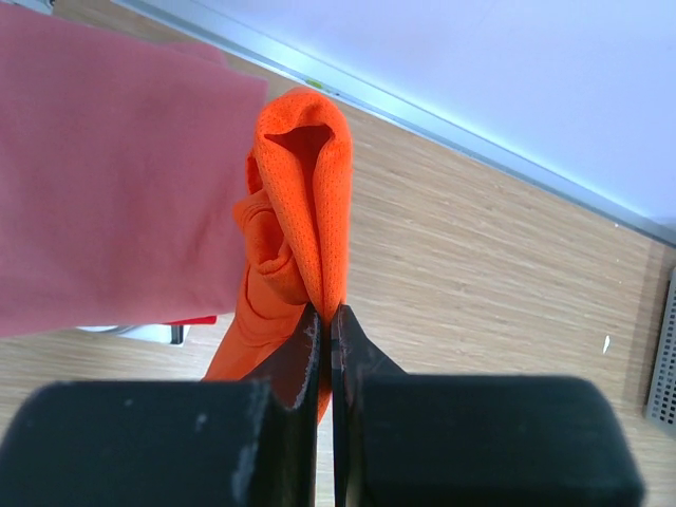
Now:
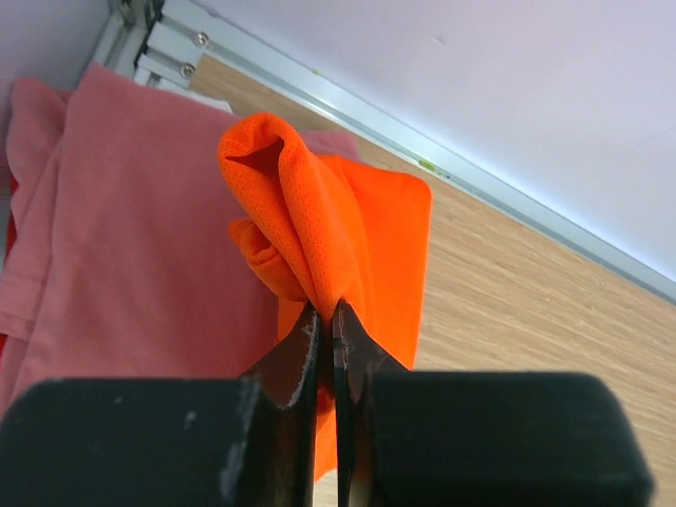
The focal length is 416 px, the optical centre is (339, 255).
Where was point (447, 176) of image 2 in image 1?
[336, 94]
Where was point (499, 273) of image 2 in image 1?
[394, 180]
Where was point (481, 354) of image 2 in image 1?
[384, 256]
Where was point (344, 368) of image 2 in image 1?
on the gripper
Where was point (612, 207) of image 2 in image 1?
[486, 104]
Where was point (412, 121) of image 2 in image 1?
[287, 38]
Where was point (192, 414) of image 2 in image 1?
on the gripper
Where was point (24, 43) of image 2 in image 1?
out of view
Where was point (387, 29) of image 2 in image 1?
out of view
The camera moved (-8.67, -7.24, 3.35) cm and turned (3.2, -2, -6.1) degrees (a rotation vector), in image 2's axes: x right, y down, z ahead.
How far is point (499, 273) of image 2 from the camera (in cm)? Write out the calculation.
Match in image 1: (394, 180)
Lens distortion: small
Corrected for the turn = (394, 180) rotated by (-3.2, 2, 6.1) degrees = (415, 210)
Parallax in x = 415 - 499 = -84 px
Pixels from centre = 415 - 339 = 76 px
Depth = (focal length * move right - pixels from centre * move ahead) / parallax = (416 * (-8.67) - 76 * 3.35) / (-84) = (-3606.72 - 254.6) / (-84) = -3861.32 / (-84) = 46.0 cm
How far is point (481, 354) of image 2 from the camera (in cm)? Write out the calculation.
Match in image 1: (384, 256)
Lens distortion: small
Corrected for the turn = (384, 256) rotated by (-3.2, 2, 6.1) degrees = (397, 285)
Parallax in x = 397 - 481 = -84 px
Pixels from centre = 397 - 339 = 58 px
Depth = (focal length * move right - pixels from centre * move ahead) / parallax = (416 * (-8.67) - 58 * 3.35) / (-84) = (-3606.72 - 194.3) / (-84) = -3801.02 / (-84) = 45.3 cm
